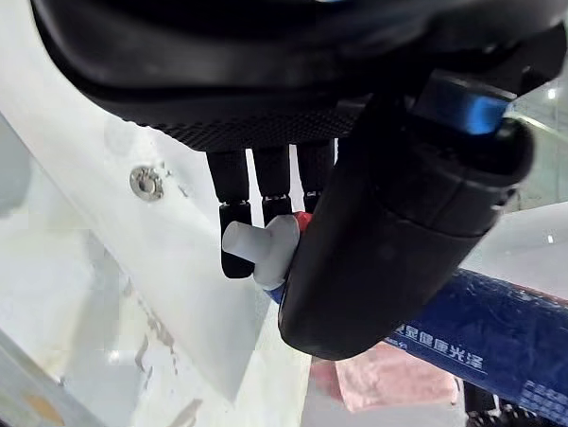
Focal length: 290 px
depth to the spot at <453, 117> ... 0.043 meters
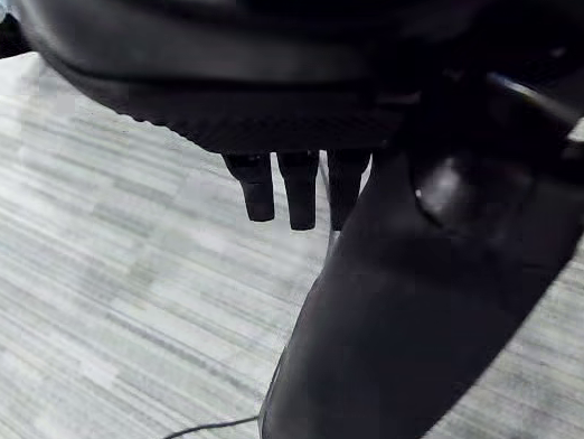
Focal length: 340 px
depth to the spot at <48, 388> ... 0.669 meters
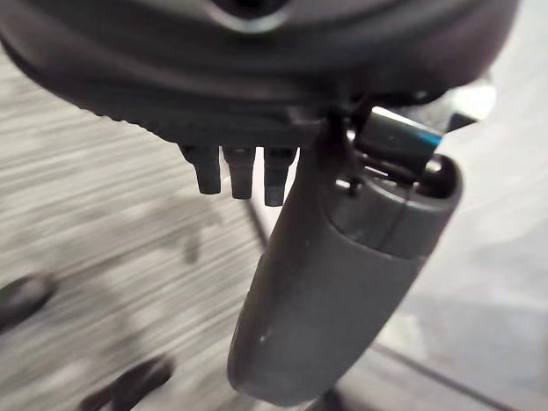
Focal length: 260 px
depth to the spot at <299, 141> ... 0.066 meters
